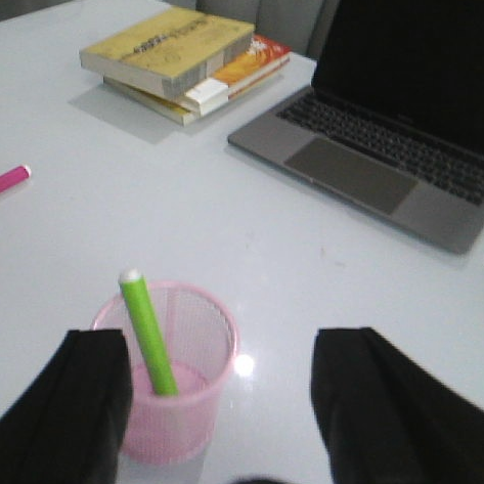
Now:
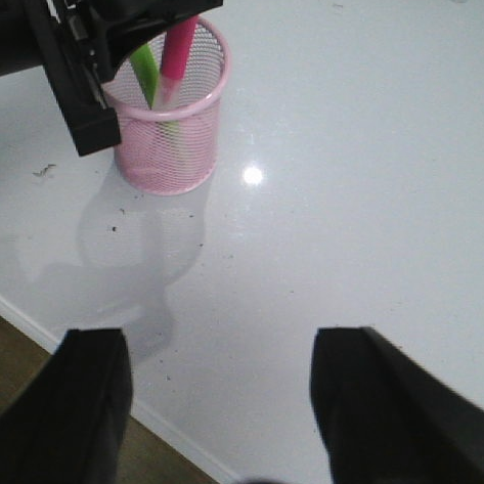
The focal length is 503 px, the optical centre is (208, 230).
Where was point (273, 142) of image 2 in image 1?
[278, 414]
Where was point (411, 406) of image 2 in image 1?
on the gripper
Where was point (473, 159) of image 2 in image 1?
out of view
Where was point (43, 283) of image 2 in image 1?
out of view
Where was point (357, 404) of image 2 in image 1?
on the gripper
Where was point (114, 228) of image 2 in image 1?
out of view
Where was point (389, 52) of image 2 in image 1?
[394, 318]
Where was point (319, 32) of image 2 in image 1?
[324, 291]
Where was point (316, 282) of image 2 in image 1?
out of view
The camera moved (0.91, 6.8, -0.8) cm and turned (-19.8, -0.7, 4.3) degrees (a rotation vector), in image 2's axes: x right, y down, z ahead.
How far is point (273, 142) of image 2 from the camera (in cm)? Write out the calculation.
Match in image 1: (278, 414)
Lens distortion: small
With the camera's turn undone = (278, 414) rotated by (19.8, 0.7, -4.3) degrees = (286, 227)
Shift in y = 227 - 142 = 85 px
Pixels from centre = 227 - 230 = -3 px
Depth = (focal length * move down - pixels from centre * move ahead) / shift = (503 * 6.8 - (-3) * (-0.8)) / 85 = (3420.4 - 2.4) / 85 = 3418 / 85 = 40.2 cm
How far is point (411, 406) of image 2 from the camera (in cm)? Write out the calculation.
Match in image 1: it moves with the camera, so can't triangulate
Depth ≈ 8.1 cm
